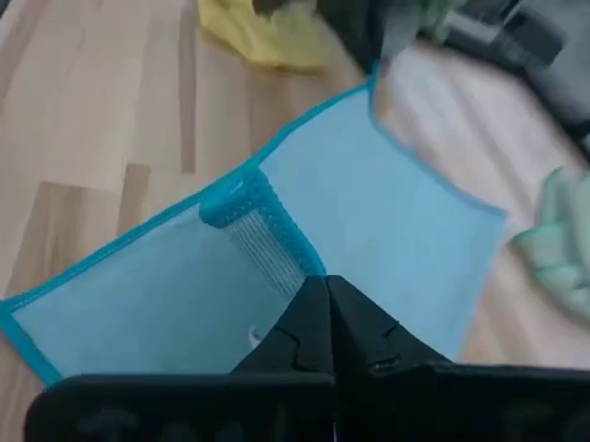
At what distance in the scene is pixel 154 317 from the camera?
7.77 inches

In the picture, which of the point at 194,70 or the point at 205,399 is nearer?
the point at 205,399

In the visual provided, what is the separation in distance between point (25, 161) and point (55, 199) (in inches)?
1.23

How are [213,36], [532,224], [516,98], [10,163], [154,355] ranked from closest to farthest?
[154,355], [10,163], [213,36], [532,224], [516,98]

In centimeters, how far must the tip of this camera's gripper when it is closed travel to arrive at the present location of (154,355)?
11.6

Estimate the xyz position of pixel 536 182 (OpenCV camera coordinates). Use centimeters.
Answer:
(29.6, -4.7, 50.0)

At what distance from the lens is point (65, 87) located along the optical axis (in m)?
0.26

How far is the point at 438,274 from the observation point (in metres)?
0.32

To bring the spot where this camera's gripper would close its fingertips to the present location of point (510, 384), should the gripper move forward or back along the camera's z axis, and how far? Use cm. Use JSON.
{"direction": "back", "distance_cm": 7.4}

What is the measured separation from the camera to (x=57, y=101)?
0.25m

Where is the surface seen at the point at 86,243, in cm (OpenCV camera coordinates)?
(-11.1, 1.2, 20.7)

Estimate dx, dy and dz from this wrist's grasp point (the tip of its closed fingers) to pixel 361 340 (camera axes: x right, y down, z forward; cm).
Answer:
(0.5, 0.2, -4.0)

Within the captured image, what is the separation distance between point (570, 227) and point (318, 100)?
29.5 centimetres

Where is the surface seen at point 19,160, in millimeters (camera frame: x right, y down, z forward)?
(-156, -34, 218)

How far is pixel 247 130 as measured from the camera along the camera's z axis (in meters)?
0.32

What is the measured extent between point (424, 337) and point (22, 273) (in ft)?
0.78

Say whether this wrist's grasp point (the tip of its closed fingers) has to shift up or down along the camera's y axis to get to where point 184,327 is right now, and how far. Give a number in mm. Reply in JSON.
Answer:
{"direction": "down", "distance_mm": 35}

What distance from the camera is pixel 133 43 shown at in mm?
324

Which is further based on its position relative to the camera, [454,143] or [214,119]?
[454,143]

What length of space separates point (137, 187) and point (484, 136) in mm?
443

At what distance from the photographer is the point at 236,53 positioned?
383mm

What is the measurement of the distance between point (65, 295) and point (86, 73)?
0.576 feet

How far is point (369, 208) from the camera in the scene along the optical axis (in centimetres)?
32.8

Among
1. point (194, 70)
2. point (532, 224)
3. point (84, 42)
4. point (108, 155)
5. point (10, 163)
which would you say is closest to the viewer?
point (10, 163)

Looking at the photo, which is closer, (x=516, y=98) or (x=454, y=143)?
(x=454, y=143)

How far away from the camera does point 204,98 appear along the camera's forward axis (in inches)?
12.61

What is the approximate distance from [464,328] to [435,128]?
26.0 cm
